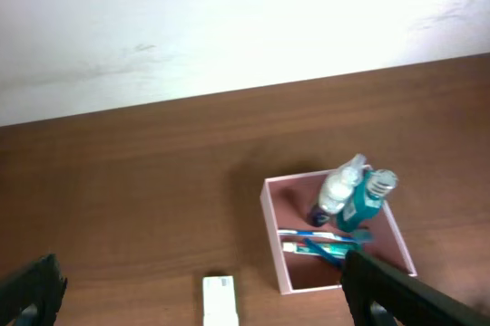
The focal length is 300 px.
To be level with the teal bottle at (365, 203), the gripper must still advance 31.4 centimetres.
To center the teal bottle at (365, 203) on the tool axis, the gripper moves 24.7 centimetres to the right and 18.5 centimetres down.
